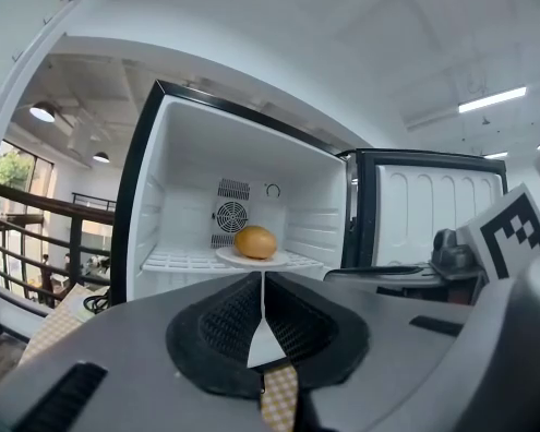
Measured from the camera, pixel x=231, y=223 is 0.432 metres away.
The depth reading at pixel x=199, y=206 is 0.386 metres.
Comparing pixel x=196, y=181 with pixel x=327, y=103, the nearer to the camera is pixel x=196, y=181.
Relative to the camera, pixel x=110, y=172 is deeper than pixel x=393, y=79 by 0.867 metres.
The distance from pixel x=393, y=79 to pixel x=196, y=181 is 3.577 metres.
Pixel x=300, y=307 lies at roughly 0.081 metres from the camera.
